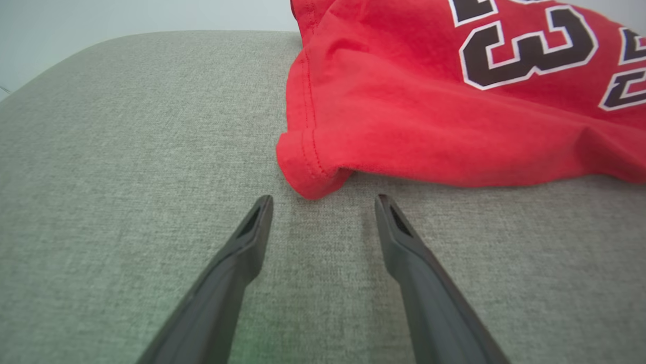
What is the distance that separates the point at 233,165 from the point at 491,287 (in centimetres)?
13.0

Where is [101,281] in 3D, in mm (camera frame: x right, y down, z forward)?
(-89, 40, 96)

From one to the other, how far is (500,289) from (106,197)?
0.181 metres

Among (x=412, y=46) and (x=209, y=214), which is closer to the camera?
(x=209, y=214)

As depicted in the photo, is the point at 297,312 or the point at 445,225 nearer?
the point at 297,312

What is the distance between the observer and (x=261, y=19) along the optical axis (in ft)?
1.428

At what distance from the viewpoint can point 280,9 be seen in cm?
42.8

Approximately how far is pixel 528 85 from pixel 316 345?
0.678 feet

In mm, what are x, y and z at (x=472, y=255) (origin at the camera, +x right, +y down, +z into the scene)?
(63, 31, 106)

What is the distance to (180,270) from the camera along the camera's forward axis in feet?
0.327

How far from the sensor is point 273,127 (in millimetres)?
156

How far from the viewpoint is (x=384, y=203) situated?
0.100m

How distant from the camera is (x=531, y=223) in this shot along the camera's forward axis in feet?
0.381

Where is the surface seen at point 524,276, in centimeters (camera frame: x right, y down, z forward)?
(8.3, 3.9, 10.1)

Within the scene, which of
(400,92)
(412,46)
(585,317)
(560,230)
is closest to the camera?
(585,317)

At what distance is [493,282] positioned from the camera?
0.099 m

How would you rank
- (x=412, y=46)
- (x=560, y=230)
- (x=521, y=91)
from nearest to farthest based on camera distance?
(x=560, y=230) < (x=521, y=91) < (x=412, y=46)

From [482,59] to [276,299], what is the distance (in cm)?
20.3

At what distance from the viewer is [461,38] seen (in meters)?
0.183

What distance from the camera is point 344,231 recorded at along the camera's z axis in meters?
0.112

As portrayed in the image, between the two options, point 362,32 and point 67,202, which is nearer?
point 67,202

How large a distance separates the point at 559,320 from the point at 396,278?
7.0 cm

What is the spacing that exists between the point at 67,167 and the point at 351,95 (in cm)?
16.3
